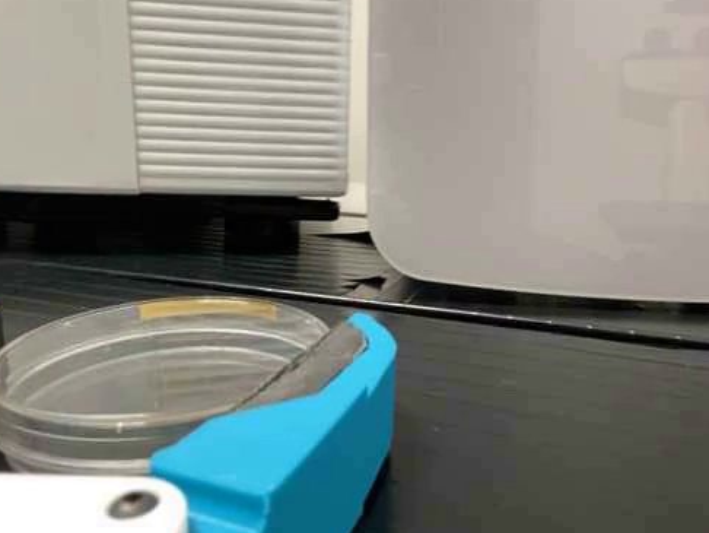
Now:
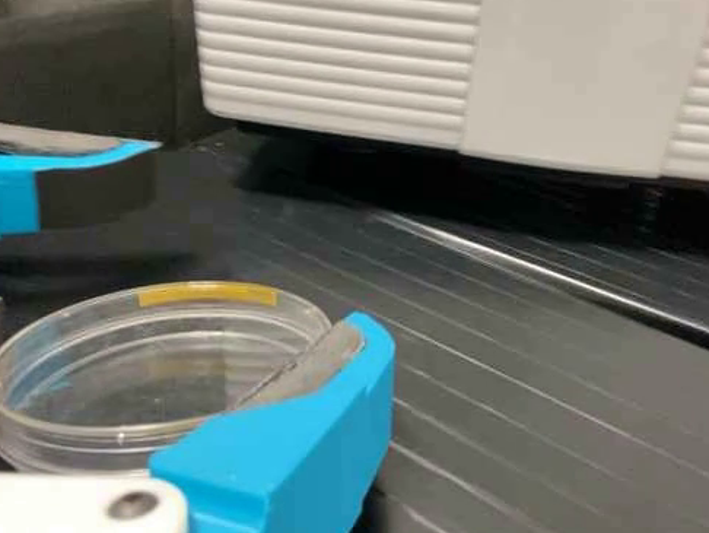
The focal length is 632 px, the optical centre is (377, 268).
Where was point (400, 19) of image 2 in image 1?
out of view
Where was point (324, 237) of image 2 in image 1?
out of view
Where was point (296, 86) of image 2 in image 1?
out of view
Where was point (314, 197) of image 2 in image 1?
out of view
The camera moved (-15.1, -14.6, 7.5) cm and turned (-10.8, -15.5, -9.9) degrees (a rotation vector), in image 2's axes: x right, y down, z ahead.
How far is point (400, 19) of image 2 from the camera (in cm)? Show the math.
Same point in image 1: out of view, so can't triangulate
Estimated depth ≈ 27.1 cm
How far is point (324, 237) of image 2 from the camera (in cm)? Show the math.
Same point in image 1: out of view, so can't triangulate
Estimated depth ≈ 30.1 cm
